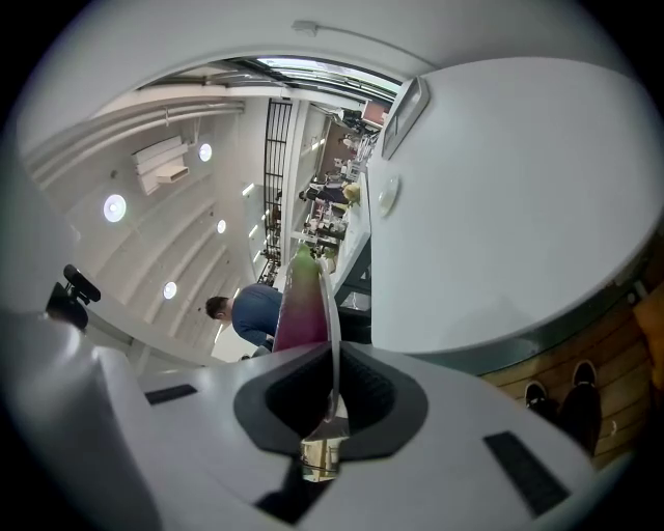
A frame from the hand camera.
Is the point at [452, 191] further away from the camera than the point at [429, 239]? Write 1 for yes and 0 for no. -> 0
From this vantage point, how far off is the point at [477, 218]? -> I'd estimate 163 millimeters.
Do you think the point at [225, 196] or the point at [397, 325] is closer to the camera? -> The point at [397, 325], by the look of it.
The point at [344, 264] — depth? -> 833 millimeters or so.
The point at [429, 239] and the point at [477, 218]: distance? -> Somewhere around 107 millimeters.
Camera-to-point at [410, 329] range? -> That's 260 millimeters.
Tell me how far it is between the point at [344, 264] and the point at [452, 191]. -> About 647 millimeters apart.
